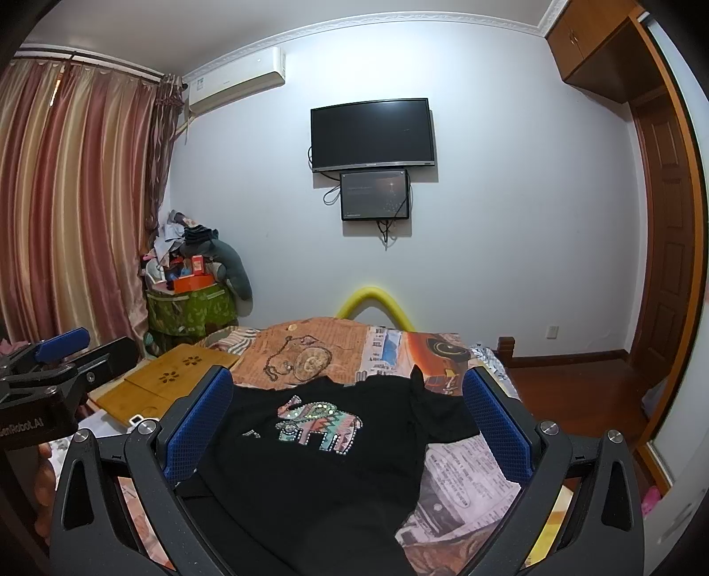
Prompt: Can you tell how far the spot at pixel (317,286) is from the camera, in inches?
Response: It's about 70.2 in away.

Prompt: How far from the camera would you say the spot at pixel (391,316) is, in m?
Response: 1.699 m or so.

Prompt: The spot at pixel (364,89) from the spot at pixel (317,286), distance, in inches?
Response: Around 53.4 in.

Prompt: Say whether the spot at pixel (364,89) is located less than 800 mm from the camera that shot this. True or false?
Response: false

